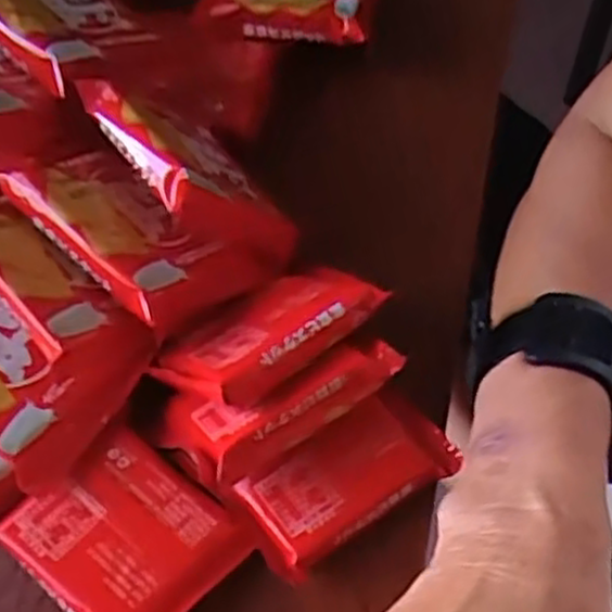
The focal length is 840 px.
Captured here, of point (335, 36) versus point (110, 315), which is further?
point (335, 36)

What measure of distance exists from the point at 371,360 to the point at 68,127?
0.16 metres

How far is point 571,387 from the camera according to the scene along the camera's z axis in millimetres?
266

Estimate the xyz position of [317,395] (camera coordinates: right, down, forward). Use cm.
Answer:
(0.5, 3.6, 33.0)

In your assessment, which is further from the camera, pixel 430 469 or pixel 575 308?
pixel 430 469

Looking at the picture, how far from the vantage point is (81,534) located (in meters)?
0.34

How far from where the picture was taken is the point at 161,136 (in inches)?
14.60

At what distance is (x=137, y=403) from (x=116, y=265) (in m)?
0.07

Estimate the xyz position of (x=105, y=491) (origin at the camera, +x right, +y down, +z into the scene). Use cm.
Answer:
(-8.2, 7.7, 34.6)

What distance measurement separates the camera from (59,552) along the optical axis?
0.34 metres

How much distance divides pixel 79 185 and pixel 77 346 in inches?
2.76

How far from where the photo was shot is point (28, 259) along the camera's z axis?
354 millimetres

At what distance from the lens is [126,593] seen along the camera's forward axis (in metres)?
0.33

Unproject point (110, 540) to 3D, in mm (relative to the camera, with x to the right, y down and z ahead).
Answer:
(-79, 95, 335)

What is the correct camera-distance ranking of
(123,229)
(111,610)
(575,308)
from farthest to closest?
1. (123,229)
2. (111,610)
3. (575,308)

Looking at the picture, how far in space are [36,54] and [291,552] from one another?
23.7cm

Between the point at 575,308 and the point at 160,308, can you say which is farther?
the point at 160,308

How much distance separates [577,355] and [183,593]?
0.18 m

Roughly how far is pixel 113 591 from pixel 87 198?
0.16 metres

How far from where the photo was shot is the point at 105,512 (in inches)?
13.42

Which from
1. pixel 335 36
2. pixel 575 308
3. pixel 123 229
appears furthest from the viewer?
pixel 335 36

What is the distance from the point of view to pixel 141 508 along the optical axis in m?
0.34

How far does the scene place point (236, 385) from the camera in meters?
0.32
